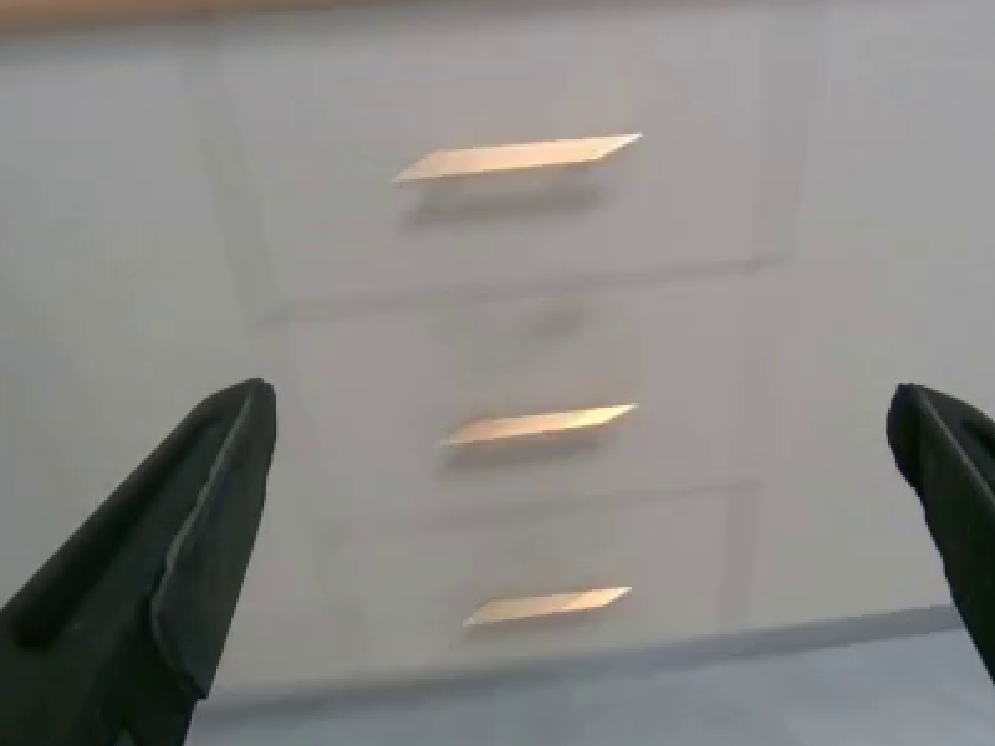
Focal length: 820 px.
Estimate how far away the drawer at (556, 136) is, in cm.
57.9
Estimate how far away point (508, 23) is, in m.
0.529
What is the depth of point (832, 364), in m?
0.725
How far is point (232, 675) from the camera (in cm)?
85.6
